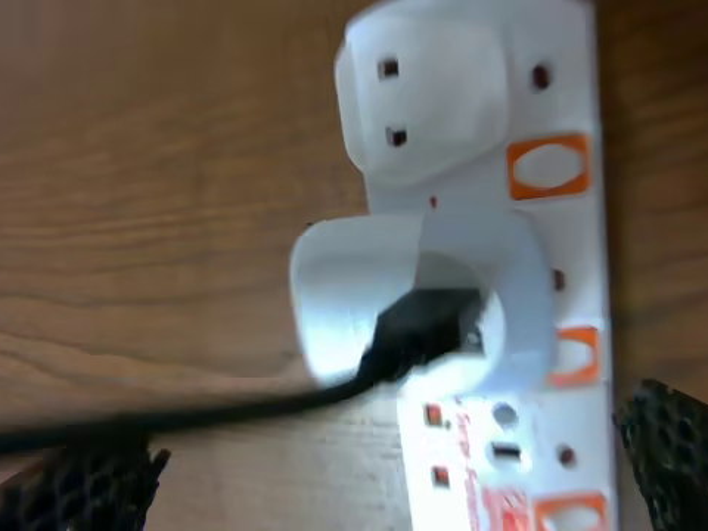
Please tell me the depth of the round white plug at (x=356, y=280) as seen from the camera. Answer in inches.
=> 4.7 inches
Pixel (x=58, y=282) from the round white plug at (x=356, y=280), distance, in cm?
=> 20.6 centimeters
